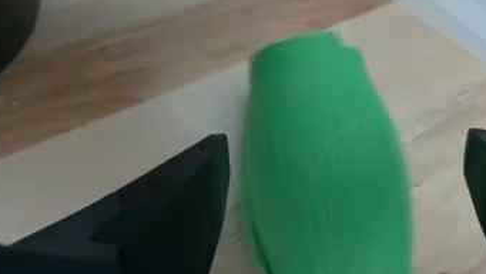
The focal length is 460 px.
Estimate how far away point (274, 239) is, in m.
0.11
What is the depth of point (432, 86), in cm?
17.8
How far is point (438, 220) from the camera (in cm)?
16.0
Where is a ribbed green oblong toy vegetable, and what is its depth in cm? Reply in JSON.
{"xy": [324, 181], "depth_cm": 11.3}
